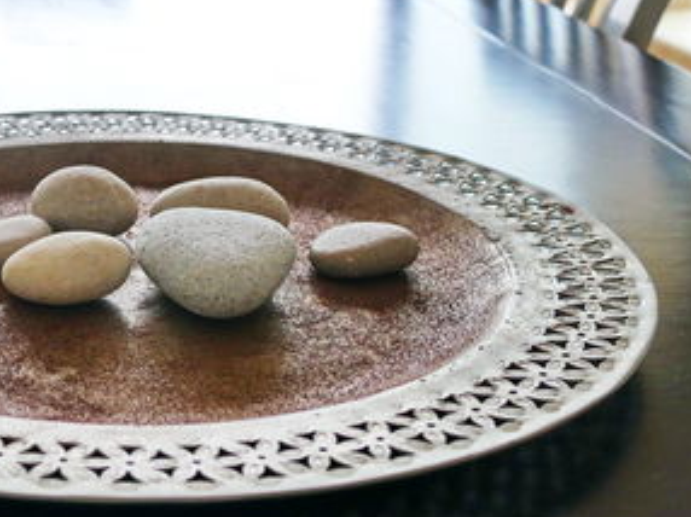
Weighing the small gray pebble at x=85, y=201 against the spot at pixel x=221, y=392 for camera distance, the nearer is the spot at pixel x=221, y=392.
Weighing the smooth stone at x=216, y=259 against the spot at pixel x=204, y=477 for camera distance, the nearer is the spot at pixel x=204, y=477.
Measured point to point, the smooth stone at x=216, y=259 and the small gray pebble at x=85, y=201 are 3.9 in apart.
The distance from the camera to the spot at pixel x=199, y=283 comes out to 27.4 in.
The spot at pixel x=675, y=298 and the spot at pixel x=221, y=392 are 8.0 in apart.
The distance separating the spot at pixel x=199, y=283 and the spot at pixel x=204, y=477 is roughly 5.4 in.
